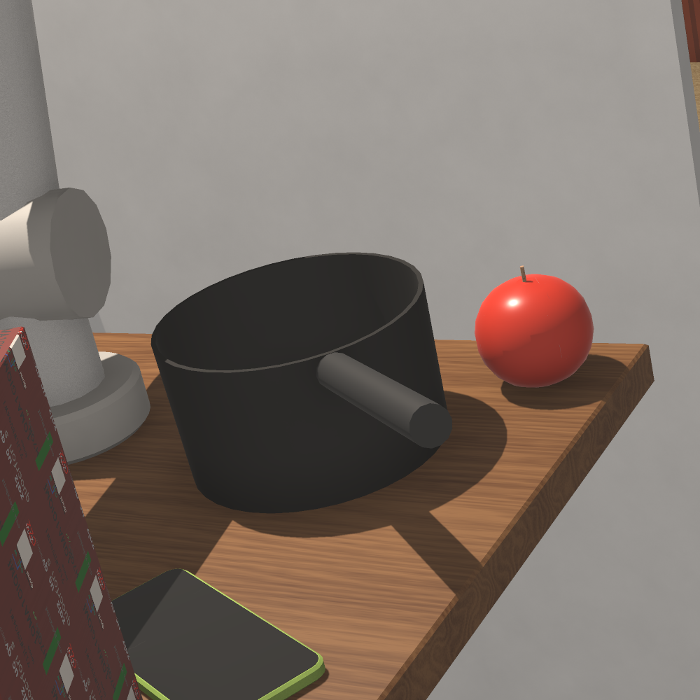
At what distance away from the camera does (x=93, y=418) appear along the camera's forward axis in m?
1.138

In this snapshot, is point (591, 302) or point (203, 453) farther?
point (591, 302)

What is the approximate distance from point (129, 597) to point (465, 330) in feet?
1.452

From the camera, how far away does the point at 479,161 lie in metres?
1.241

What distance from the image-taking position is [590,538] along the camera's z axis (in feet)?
4.426

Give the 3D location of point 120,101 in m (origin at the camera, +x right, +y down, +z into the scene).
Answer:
(-0.182, -0.196, 1.372)

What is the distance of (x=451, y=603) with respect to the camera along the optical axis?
35.27 inches

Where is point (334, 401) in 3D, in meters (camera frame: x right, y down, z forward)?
(-0.009, 0.029, 0.992)

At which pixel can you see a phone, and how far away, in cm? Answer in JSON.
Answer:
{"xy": [208, 645], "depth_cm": 89.3}

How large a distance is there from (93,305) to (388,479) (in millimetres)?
247

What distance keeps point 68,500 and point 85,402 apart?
348mm

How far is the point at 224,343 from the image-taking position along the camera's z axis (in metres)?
1.132

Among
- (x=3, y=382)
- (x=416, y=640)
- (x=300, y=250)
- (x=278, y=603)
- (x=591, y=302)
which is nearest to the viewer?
(x=3, y=382)

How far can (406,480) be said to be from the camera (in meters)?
1.026

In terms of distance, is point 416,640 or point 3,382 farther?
point 416,640

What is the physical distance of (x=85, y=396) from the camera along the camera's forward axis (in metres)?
1.155

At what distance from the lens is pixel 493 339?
42.25 inches

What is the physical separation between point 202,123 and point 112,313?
0.219m
